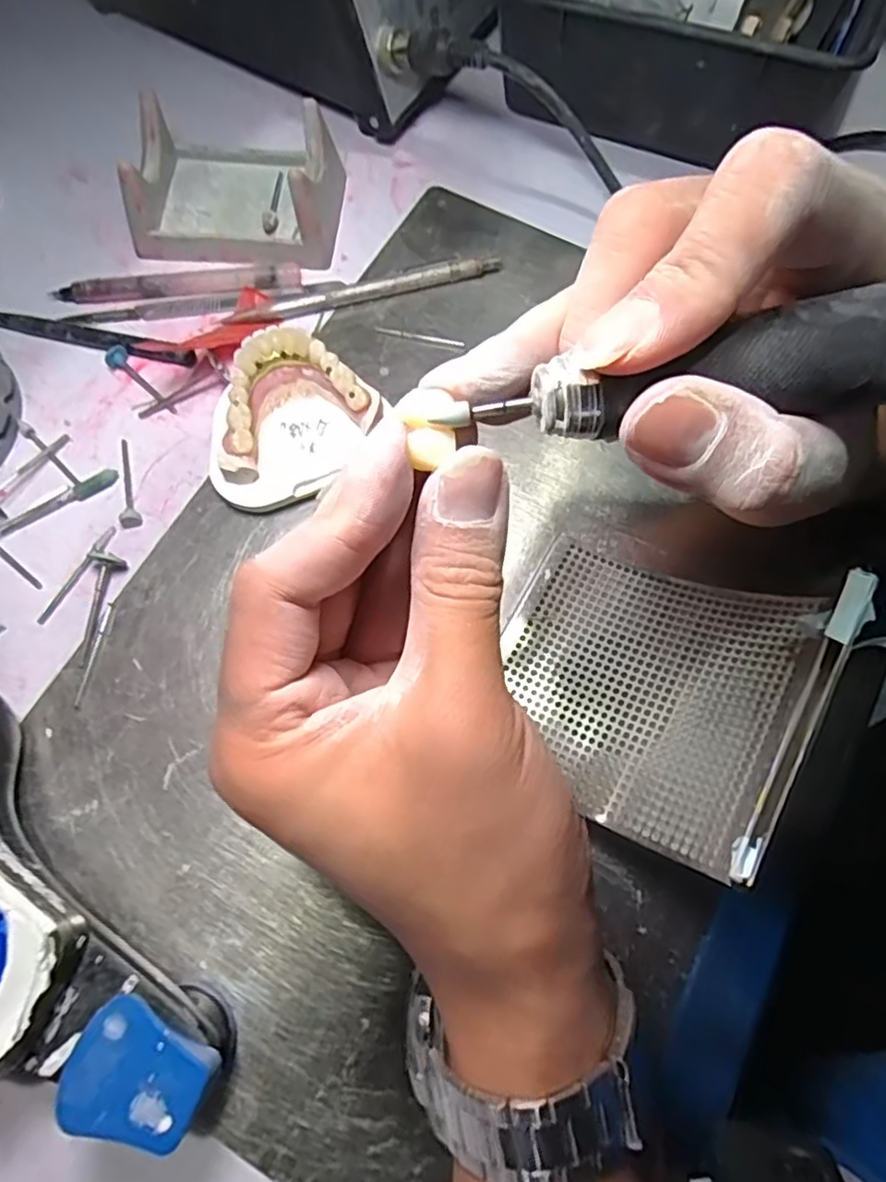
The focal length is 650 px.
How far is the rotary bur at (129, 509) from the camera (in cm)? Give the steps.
Edges: (126, 440), (126, 529)
Real size across the line of sight: about 4.0 cm
Size in pixels = 529 - 440 = 89 px
Depth = focal length * real size / size in pixels = 650 * 4.0 / 89 = 29.2 cm
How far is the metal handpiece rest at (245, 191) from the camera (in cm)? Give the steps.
Edges: (117, 177), (346, 177)
Real size across the line of sight: about 11.3 cm
Size in pixels = 346 - 117 = 229 px
Depth = focal length * real size / size in pixels = 650 * 11.3 / 229 = 32.1 cm
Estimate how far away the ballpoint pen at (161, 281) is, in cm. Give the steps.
Edges: (52, 295), (301, 273)
Real size across the line of sight: about 12.3 cm
Size in pixels = sqrt((301 - 52)^2 + (295 - 273)^2) = 250 px
Depth = focal length * real size / size in pixels = 650 * 12.3 / 250 = 32.0 cm
